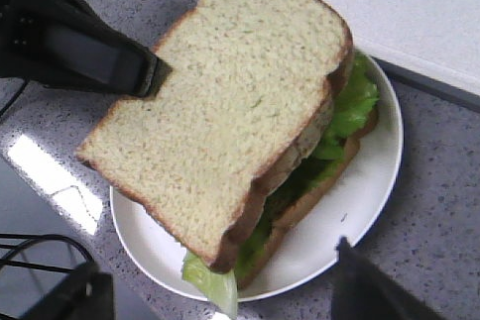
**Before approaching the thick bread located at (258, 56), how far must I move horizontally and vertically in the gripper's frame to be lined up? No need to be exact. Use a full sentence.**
Move the gripper 2 centimeters to the right and 3 centimeters up.

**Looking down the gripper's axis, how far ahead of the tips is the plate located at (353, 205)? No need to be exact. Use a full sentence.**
In the gripper's forward direction, the gap from the tips to the plate located at (353, 205) measures 14 centimeters.

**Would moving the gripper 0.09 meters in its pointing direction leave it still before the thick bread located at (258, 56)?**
Yes.

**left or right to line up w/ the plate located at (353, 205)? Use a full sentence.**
To bring the tool in line with the plate located at (353, 205), nudge it right.

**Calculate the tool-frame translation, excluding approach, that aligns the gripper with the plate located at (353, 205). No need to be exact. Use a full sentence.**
It's 7 centimeters to the right and 4 centimeters down in the gripper's frame.

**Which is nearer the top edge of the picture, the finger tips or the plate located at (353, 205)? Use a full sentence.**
The plate located at (353, 205) is nearer the top of the picture than the finger tips.

